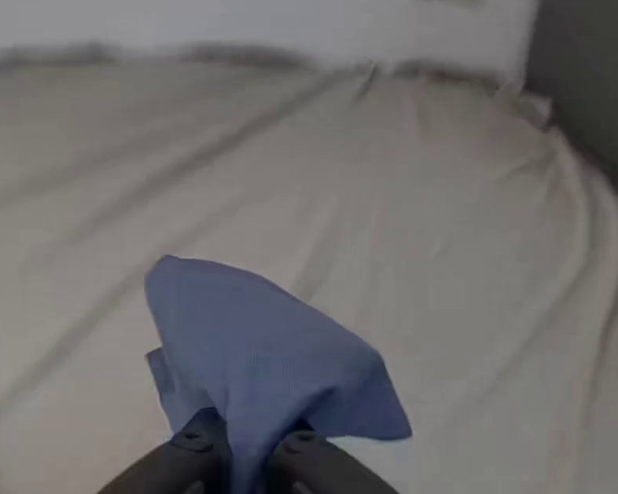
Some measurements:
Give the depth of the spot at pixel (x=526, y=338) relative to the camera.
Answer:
The spot at pixel (x=526, y=338) sits about 437 mm away.
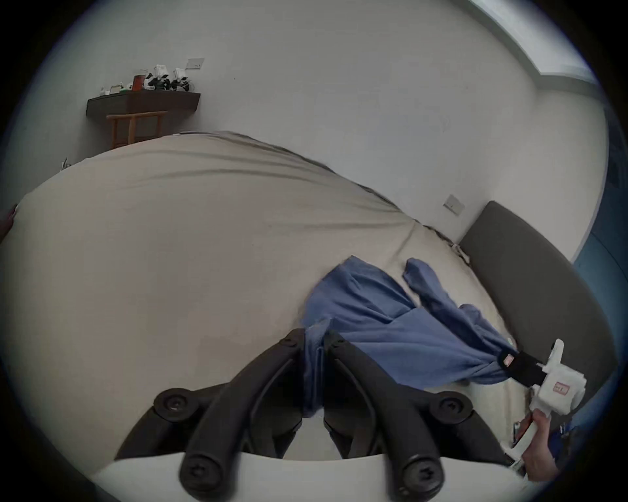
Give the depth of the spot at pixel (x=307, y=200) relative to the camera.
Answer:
The spot at pixel (x=307, y=200) sits about 553 mm away.
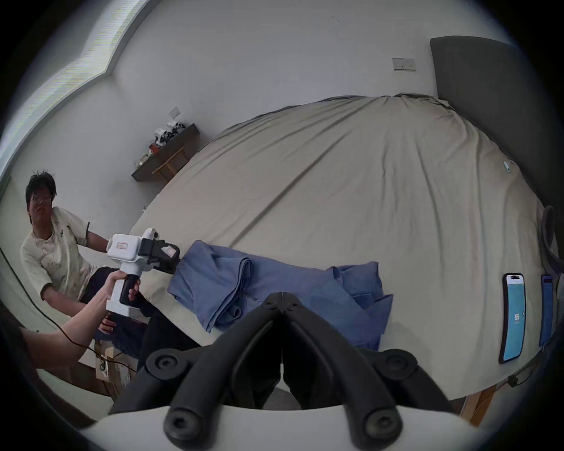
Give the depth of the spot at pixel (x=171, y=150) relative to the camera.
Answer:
The spot at pixel (x=171, y=150) sits about 1293 mm away.
